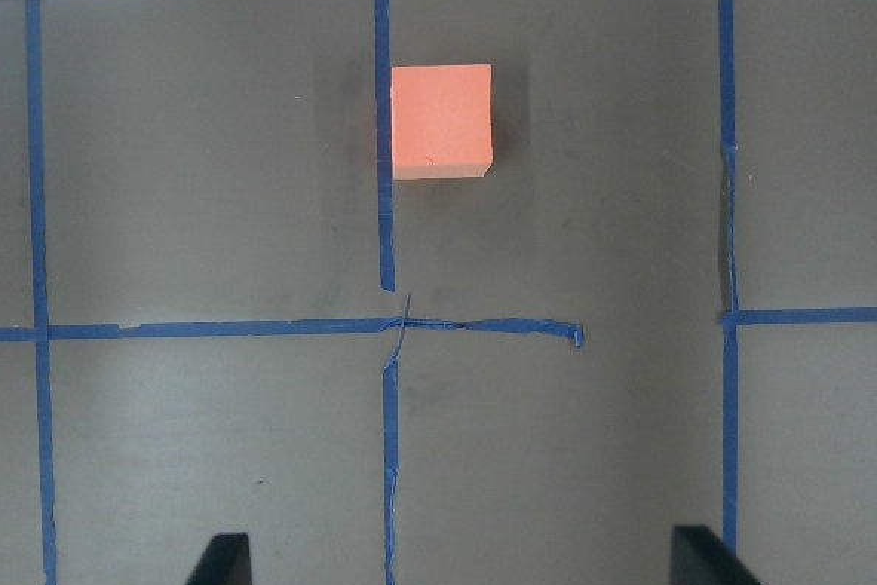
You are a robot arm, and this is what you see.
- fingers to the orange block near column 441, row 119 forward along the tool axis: 27.6 centimeters.
